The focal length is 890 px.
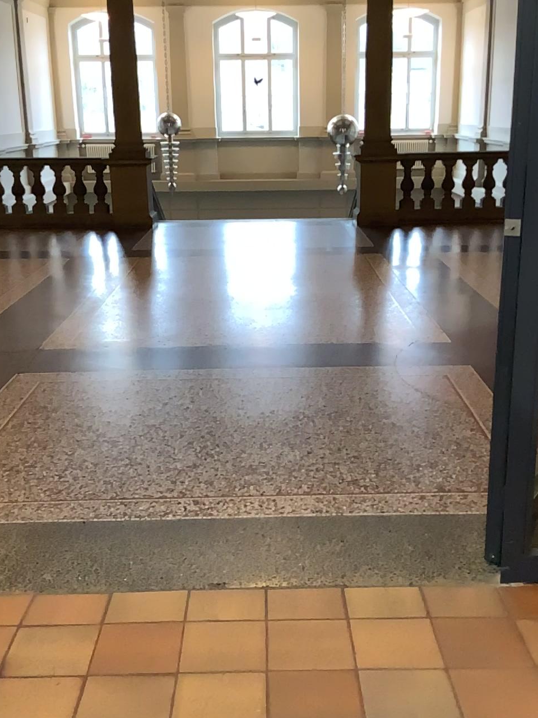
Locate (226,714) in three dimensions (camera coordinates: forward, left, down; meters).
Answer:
(2.34, 0.11, 0.93)

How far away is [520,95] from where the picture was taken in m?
2.58

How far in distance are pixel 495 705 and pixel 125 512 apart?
1677mm

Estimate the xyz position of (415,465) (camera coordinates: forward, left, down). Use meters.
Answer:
(3.94, -0.65, 0.47)

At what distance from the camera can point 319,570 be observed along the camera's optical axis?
3049mm

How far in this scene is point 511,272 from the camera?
2.75 m

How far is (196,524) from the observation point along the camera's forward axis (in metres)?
3.40

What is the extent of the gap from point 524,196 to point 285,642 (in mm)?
1497

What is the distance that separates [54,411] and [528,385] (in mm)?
2722

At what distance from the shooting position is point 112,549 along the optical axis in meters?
3.21

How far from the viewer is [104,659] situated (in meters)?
2.57

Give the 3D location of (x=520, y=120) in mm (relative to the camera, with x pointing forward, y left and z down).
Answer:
(2615, -740, -699)

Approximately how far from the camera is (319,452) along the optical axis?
13.4 ft

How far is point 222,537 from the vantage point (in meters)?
3.30

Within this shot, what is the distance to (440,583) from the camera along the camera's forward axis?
9.71ft
